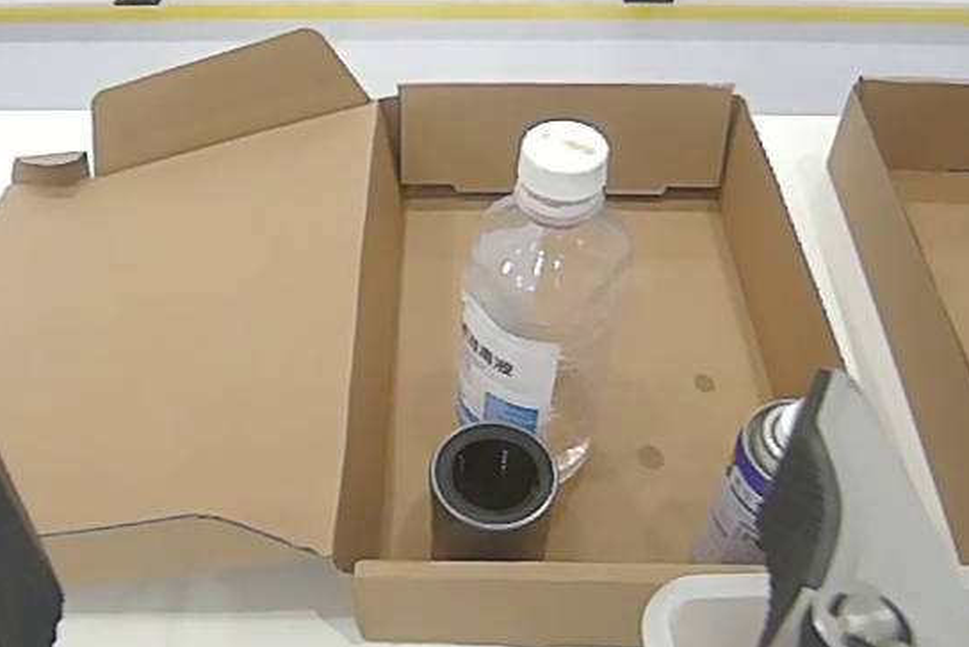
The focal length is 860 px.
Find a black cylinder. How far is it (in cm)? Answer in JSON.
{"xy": [492, 485], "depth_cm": 35.1}
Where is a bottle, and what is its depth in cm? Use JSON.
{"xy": [547, 270], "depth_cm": 31.1}
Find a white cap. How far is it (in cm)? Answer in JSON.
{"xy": [563, 157], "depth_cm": 28.7}
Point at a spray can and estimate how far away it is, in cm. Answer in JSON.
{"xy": [729, 537], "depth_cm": 34.1}
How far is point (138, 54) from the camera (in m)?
2.29
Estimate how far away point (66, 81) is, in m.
2.21
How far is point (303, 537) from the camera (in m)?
0.33
